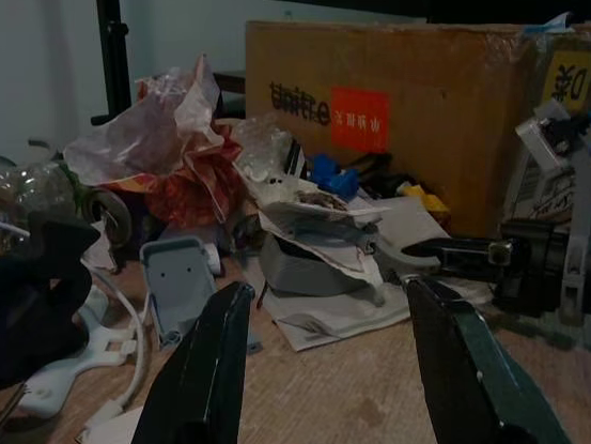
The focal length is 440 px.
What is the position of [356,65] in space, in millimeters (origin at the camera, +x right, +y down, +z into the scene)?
(61, -155, 432)

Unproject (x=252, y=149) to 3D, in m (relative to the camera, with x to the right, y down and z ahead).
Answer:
(-0.034, -0.059, 0.348)

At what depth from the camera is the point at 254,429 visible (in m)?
0.199

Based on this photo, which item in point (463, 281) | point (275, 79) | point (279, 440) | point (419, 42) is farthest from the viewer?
point (275, 79)

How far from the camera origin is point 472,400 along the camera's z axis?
0.238 ft

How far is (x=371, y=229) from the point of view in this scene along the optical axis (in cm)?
32.0

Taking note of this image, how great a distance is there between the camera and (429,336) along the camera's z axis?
94 mm

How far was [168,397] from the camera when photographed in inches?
2.71

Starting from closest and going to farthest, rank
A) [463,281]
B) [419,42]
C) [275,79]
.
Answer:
[463,281] < [419,42] < [275,79]

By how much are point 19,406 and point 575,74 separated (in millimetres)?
443

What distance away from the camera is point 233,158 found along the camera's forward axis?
0.325 metres

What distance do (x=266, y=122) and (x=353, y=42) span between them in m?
0.132

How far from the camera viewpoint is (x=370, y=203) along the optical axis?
0.364 m

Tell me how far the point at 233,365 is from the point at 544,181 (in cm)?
38.6

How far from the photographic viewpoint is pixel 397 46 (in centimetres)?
39.0

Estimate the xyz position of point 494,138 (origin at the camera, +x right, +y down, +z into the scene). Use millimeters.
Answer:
(153, -64, 338)

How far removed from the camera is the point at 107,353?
24.5 centimetres

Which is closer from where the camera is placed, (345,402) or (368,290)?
(345,402)

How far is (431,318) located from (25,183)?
0.305m

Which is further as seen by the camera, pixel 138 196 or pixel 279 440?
pixel 138 196

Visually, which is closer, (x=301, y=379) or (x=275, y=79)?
(x=301, y=379)

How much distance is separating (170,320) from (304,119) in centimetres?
31.7

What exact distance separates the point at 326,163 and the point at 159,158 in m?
0.161
